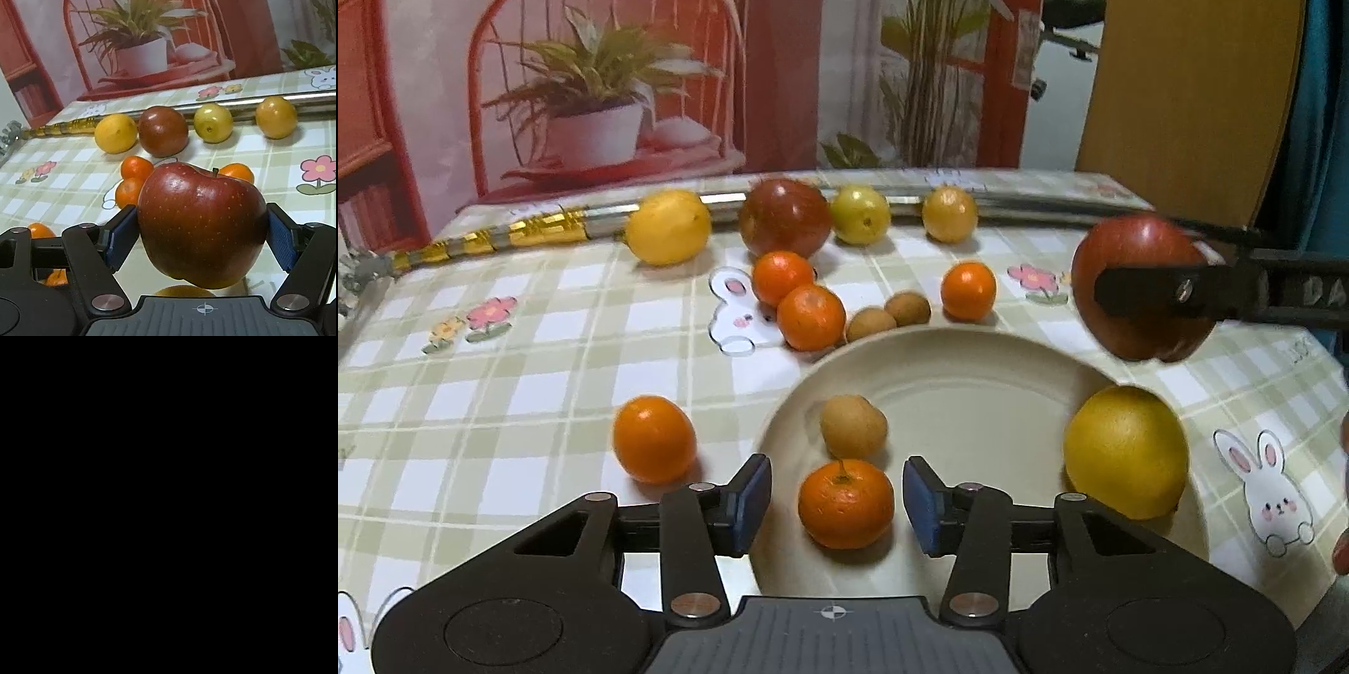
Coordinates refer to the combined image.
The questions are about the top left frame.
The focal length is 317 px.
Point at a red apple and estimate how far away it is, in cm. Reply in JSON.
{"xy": [202, 223], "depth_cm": 11.2}
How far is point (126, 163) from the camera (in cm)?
34.1
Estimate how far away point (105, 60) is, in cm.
80.0
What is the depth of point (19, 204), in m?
0.396
